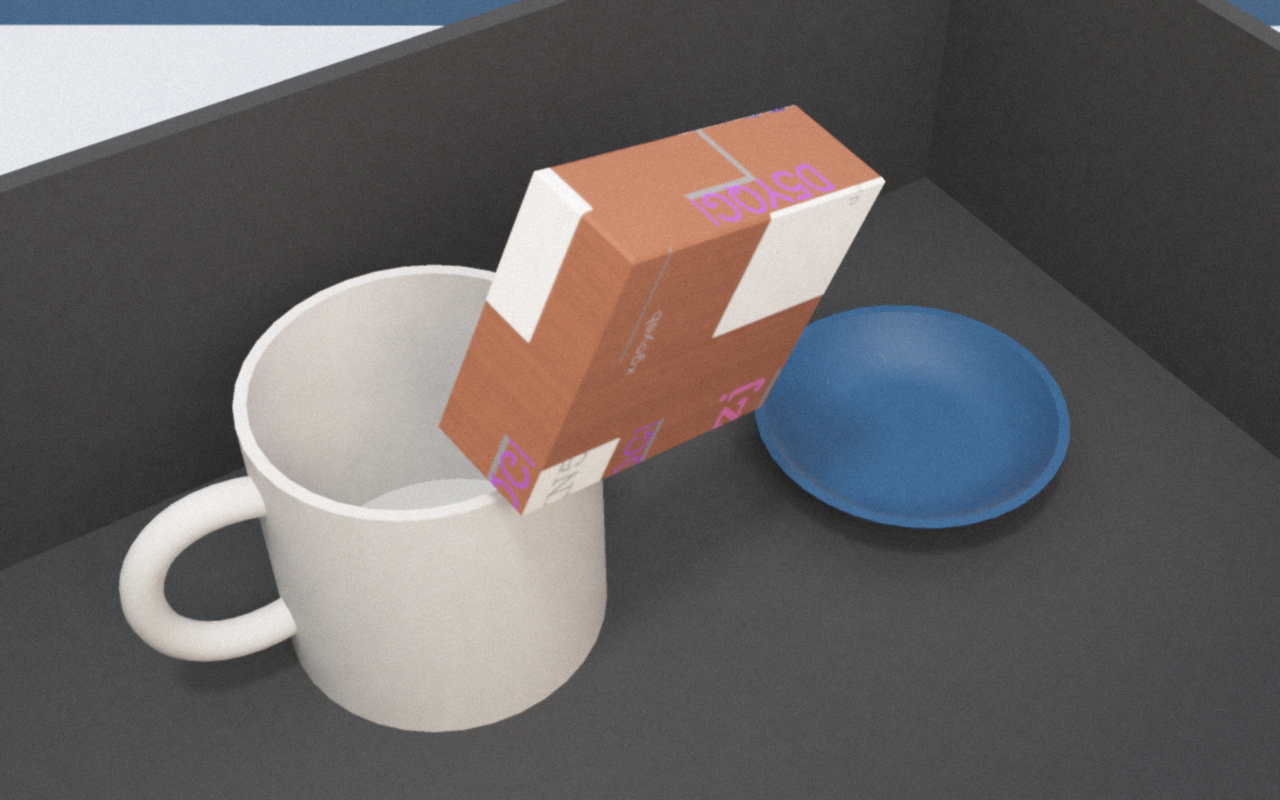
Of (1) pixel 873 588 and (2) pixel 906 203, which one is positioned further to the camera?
(2) pixel 906 203

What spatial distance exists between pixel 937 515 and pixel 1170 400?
0.306 ft

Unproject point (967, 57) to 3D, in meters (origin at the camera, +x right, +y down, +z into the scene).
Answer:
(0.106, -0.111, 0.529)

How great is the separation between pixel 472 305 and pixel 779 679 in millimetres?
125

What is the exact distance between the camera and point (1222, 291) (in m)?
0.471

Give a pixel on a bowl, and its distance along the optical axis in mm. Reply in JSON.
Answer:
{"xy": [915, 418], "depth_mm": 485}

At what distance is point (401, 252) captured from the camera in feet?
1.515

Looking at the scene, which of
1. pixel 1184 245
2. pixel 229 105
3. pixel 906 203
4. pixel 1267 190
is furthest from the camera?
pixel 906 203

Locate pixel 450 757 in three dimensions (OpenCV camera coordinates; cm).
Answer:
(-4.7, 8.9, 40.9)

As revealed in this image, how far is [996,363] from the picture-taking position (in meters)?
0.489

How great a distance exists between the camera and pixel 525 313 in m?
0.325

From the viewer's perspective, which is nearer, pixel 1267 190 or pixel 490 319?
pixel 490 319

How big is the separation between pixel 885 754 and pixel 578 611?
84 millimetres

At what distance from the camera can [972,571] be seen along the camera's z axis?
0.449 metres

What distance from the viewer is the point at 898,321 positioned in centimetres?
49.9

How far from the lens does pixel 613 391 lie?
33.3 cm

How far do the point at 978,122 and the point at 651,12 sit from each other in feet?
0.442

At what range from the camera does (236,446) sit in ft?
1.550

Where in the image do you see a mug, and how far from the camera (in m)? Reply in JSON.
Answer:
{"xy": [377, 578], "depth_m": 0.371}
